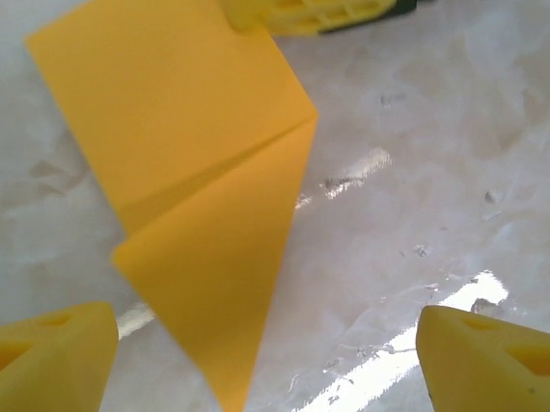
- need the TCP aimed at the paper at (x=189, y=113), camera frame up or down?
- up
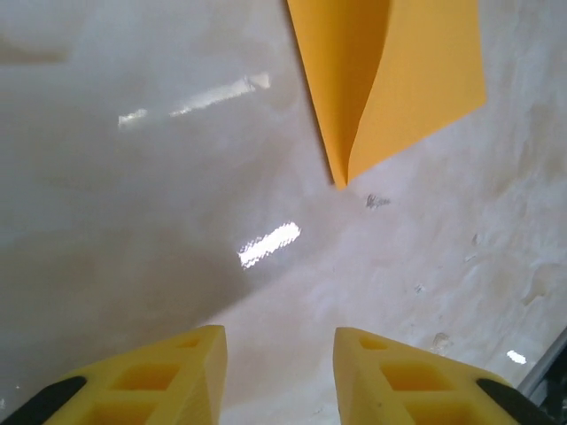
- need the TCP aimed at the thin orange paper sheet at (x=392, y=65), camera frame up or down?
- up
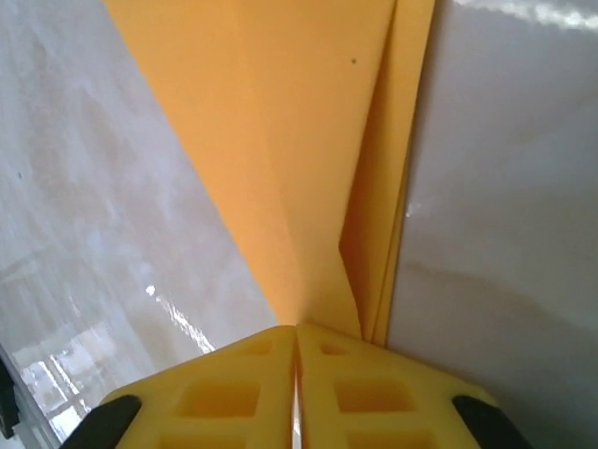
- need the TCP aimed at the paper at (x=255, y=6), camera frame up or down?
- up
